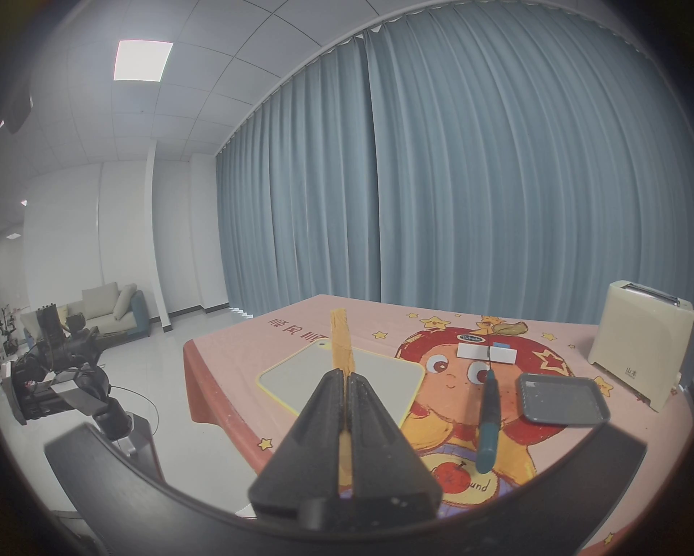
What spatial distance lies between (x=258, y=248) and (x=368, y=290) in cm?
151.9

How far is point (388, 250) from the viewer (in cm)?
113.0

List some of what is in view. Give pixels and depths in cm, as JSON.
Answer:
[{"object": "slice", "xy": [341, 341], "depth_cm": 11.1}]

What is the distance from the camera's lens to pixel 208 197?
8.917 ft

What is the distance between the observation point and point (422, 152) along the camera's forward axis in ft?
3.036

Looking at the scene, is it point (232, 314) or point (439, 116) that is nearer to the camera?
point (439, 116)

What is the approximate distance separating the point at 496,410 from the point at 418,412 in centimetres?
11.0

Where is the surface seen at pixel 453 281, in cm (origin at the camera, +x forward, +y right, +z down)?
(94.9, 58.5, 2.1)

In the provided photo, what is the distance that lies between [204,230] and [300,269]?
2.449 m

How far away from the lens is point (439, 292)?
1023mm

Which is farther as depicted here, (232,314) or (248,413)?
(232,314)

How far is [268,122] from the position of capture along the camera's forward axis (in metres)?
1.662

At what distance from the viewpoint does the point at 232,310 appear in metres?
2.989

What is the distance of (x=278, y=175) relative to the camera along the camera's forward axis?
5.495ft

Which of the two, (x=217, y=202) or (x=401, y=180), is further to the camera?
(x=217, y=202)

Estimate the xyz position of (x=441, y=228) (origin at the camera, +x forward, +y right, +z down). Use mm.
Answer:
(965, 528, -272)

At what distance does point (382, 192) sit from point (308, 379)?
42.41 inches

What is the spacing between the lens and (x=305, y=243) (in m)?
1.610
